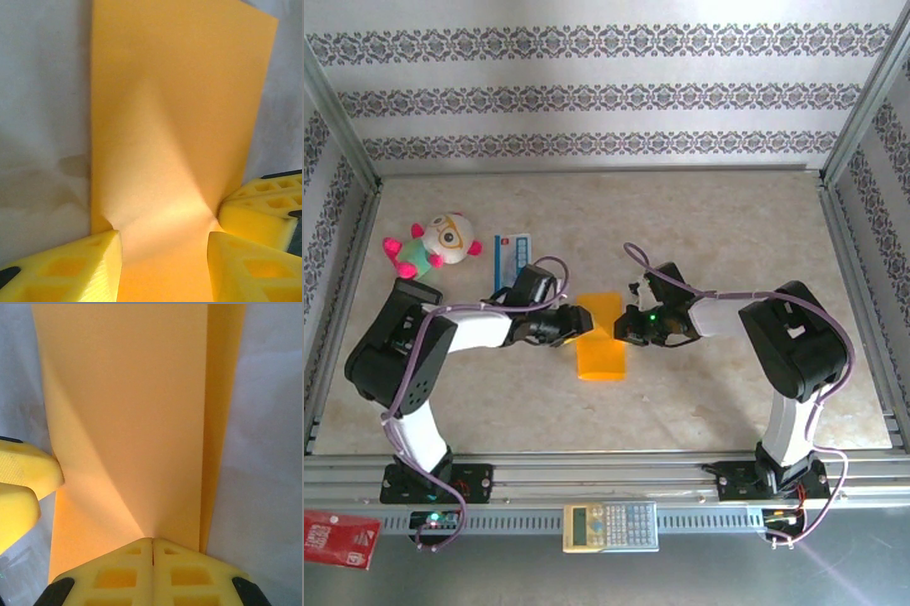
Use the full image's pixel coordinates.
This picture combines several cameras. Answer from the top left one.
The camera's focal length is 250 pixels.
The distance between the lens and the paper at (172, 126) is 10cm.
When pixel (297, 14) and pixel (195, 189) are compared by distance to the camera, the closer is pixel (195, 189).
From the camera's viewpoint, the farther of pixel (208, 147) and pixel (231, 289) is pixel (208, 147).
